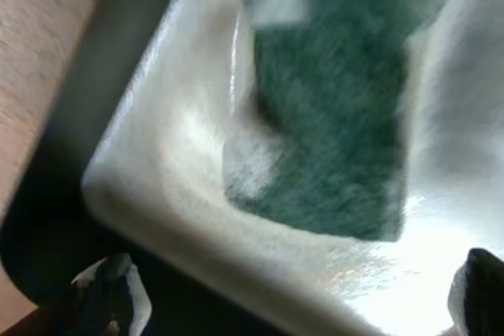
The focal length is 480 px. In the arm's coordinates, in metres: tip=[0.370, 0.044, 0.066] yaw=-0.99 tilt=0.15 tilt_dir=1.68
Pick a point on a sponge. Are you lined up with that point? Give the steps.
Sponge: pixel (331, 93)
Spot straight below the gripper: (318, 179)
Offset right in the picture: about 0.003 m
Offset up in the picture: about 0.024 m
Picture right, in the arm's axes = (cos(yaw), sin(yaw)) = (cos(-0.99), sin(-0.99)) = (0.549, -0.836)
Picture up, in the arm's axes = (-sin(yaw), cos(yaw)) = (0.836, 0.549)
Move = offset right * picture right + offset up * picture up = 0.003 * (0.549, -0.836) + 0.024 * (0.836, 0.549) = (0.022, 0.011) m
Goal = tip + move = (0.370, 0.044) + (0.022, 0.011) = (0.392, 0.055) m
Length of the move = sqrt(0.022^2 + 0.011^2) = 0.025 m
Lined up (within 0.02 m)? 0.025 >= 0.02, so no
